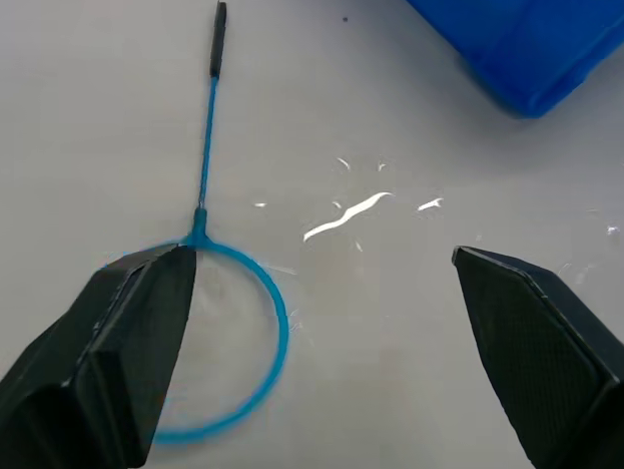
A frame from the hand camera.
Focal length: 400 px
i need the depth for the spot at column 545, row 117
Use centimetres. approx. 19.5 centimetres
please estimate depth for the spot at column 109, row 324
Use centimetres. approx. 6.1 centimetres
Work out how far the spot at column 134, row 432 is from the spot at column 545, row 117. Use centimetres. approx. 21.6 centimetres
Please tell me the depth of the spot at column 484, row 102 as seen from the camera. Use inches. approx. 7.7 inches
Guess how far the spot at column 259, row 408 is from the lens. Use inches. approx. 4.9 inches
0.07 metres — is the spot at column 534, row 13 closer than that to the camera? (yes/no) no
